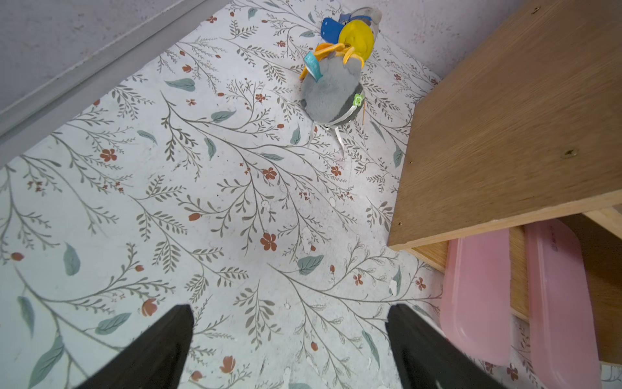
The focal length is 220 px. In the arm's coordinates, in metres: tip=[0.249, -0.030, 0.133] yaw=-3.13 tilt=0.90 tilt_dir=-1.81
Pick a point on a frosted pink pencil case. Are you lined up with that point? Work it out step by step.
Frosted pink pencil case: pixel (476, 313)
Going straight down, the gripper lands at: (257, 301)
Error right in the picture ≈ 0.241 m
Error up in the picture ≈ -0.016 m
Picture right, in the arm's axes = (cos(yaw), sin(yaw)) = (cos(-3.13), sin(-3.13)) = (-1.000, -0.012)
Picture up, in the arm's axes = (-sin(yaw), cos(yaw)) = (0.012, -1.000)
Move = error right × picture right + error up × picture up = 0.241 × (-1.000, -0.012) + (-0.016) × (0.012, -1.000) = (-0.241, 0.013) m
Target = tip + move = (0.249, -0.030) + (-0.241, 0.013) = (0.008, -0.017) m
Length of the move = √((-0.241)² + 0.013²) = 0.241 m
Lined up (within 0.02 m)? 0.241 ≥ 0.02, so no
